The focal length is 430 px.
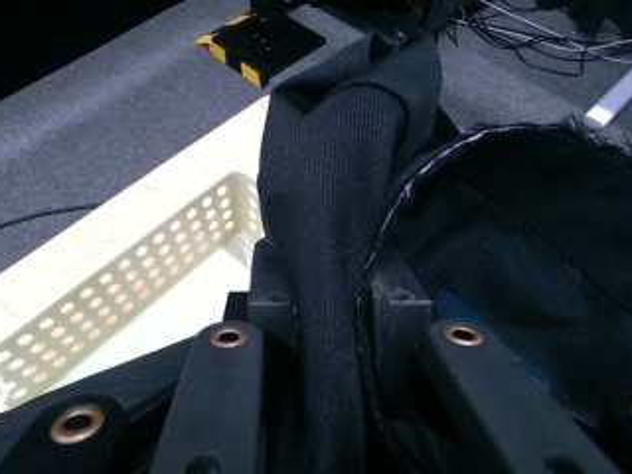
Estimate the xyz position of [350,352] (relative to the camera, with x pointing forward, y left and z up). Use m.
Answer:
(0.074, -0.006, -0.020)

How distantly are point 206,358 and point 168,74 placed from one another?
5.085 ft

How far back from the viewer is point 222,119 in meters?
1.343

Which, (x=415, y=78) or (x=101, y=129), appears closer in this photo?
(x=415, y=78)

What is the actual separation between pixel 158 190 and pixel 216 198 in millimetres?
107

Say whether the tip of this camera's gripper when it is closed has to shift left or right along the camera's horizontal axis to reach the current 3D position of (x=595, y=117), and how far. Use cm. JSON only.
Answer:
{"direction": "right", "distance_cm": 88.9}

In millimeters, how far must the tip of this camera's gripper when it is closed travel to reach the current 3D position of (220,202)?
232

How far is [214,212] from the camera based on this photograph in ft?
1.080

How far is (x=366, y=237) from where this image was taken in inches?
3.24

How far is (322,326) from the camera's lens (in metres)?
0.075

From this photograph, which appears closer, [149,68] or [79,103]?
[79,103]

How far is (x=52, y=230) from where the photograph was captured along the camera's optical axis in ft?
3.531

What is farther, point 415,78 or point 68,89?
point 68,89

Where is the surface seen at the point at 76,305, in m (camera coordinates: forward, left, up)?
(0.267, 0.157, -0.045)

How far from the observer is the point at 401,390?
7.7cm

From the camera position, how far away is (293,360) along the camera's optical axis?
7.6cm

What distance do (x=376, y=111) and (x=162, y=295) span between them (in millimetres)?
298

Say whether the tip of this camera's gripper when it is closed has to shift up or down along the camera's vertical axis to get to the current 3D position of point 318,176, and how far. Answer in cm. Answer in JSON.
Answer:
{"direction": "up", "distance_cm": 2.0}

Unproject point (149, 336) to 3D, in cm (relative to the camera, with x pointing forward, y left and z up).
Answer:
(32.5, 13.1, -7.8)

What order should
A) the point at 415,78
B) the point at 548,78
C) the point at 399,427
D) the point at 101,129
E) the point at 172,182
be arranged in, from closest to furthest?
1. the point at 399,427
2. the point at 415,78
3. the point at 172,182
4. the point at 101,129
5. the point at 548,78

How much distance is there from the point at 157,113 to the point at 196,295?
1149 millimetres

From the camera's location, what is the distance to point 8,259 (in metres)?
1.021

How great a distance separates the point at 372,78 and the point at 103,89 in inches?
59.74

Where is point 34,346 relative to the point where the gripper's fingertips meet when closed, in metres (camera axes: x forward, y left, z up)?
(0.149, 0.182, -0.063)

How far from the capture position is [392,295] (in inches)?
3.10

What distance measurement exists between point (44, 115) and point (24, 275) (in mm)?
1185

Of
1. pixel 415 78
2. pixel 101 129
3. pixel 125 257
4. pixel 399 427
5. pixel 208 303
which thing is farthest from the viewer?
pixel 101 129
